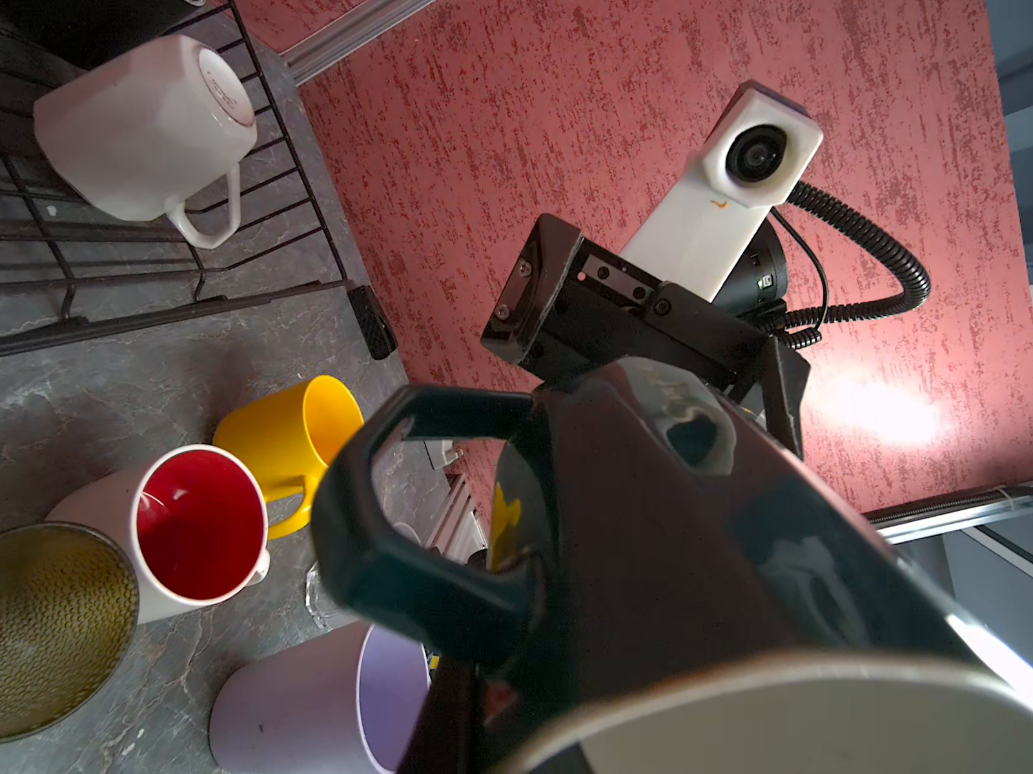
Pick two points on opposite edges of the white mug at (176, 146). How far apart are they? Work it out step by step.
Real size ~ 12.4 cm
Endpoints: (82, 196), (252, 107)
Apparent size = sqrt((252 - 82)**2 + (196 - 107)**2) = 192 px
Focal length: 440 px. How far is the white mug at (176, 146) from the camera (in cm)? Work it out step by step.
Distance from the camera = focal length * real size / apparent size = 440 * 12.4 / 192 = 28.4 cm
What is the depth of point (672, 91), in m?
0.66
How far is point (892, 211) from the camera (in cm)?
64.7
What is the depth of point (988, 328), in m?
0.66
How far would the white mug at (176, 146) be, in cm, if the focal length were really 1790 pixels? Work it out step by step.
Distance from the camera = focal length * real size / apparent size = 1790 * 12.4 / 192 = 115.6 cm
